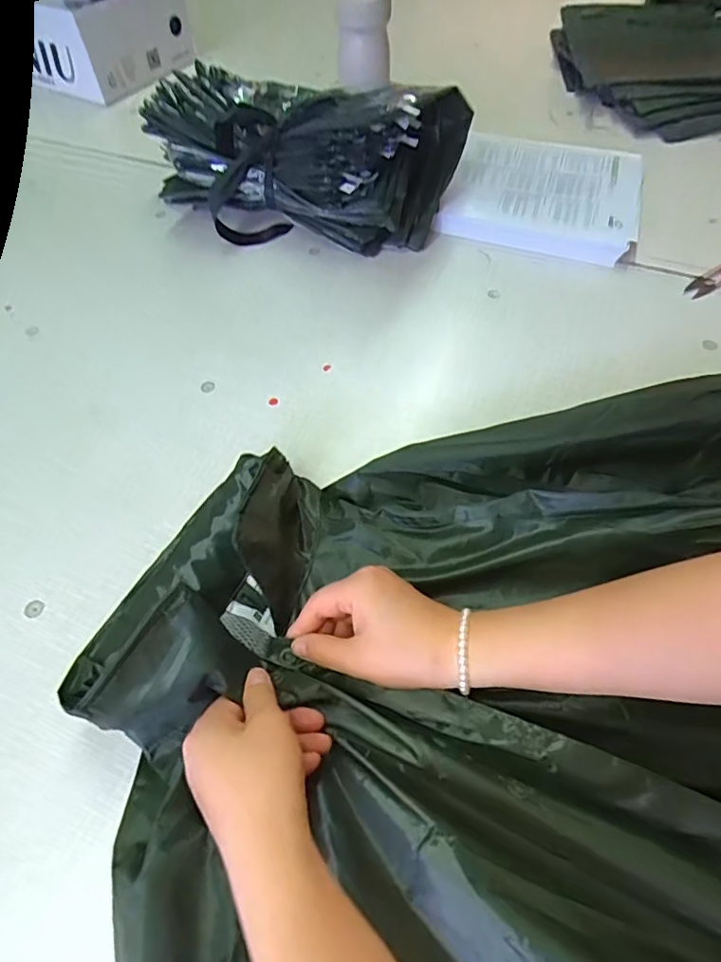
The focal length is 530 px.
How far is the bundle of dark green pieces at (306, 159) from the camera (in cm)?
64.1
